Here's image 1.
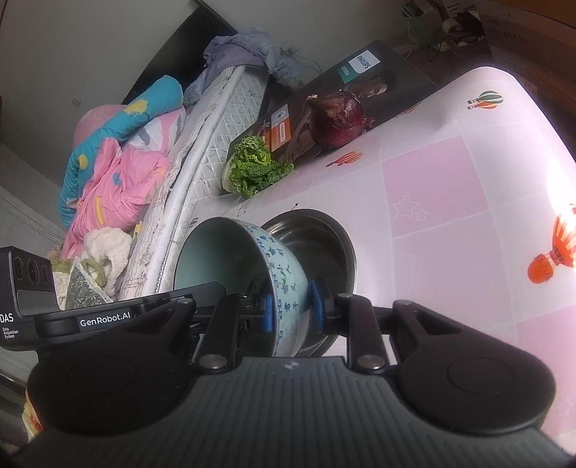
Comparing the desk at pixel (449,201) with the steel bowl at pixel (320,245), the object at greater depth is the steel bowl.
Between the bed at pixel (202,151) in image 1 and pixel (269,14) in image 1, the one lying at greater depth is pixel (269,14) in image 1.
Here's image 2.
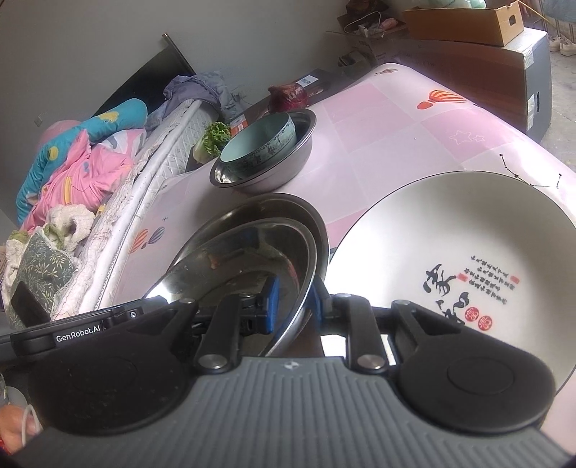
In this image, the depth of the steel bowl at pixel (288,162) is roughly 12.5 inches.
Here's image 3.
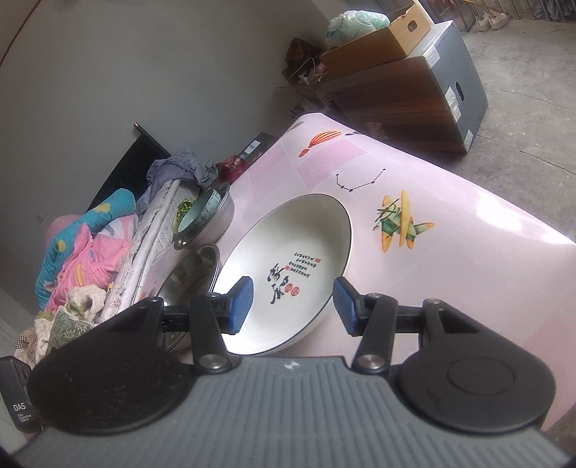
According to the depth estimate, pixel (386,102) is 36.5 inches from the camera.
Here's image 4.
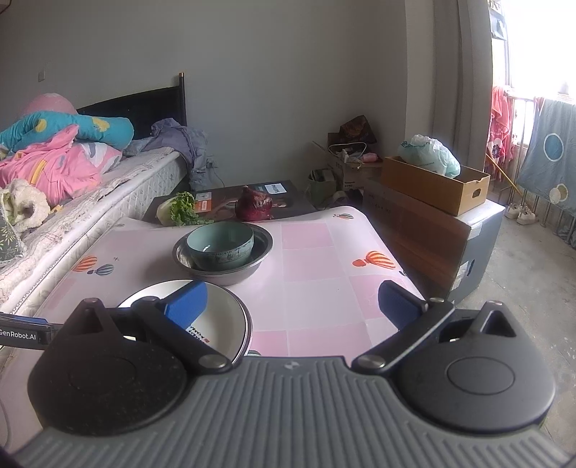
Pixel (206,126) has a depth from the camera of 71.8 inches.
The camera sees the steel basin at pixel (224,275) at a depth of 14.6 inches.
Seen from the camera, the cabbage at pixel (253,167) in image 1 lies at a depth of 19.5 inches.
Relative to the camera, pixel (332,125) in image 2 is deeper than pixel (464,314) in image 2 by 10.3 inches.
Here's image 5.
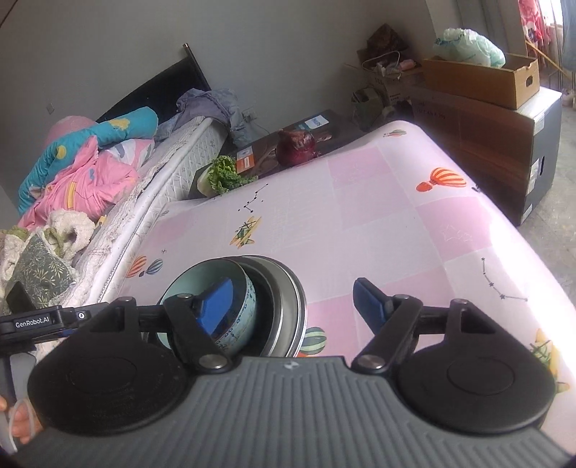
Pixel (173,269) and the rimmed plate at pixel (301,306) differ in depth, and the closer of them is the rimmed plate at pixel (301,306).
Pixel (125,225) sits 25.9 inches from the camera.
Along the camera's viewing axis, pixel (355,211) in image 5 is 14.8 inches out.
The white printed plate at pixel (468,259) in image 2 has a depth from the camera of 6.2 inches.
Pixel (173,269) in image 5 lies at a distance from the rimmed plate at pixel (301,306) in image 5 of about 11.5 inches.
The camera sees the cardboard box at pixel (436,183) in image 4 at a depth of 33.5 inches.
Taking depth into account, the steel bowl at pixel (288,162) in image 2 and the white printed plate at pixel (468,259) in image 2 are 8.9 inches apart.
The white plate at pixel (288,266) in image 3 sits 11.2 inches from the camera.
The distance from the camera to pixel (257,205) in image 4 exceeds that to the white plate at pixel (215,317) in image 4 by 14.9 inches.
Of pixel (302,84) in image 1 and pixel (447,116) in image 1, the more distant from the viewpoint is pixel (302,84) in image 1.
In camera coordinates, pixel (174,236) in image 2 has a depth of 16.2 inches.
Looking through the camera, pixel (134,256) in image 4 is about 19.1 inches away.
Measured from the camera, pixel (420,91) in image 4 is 51.0 inches away.
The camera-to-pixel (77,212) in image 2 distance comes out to 24.6 inches.
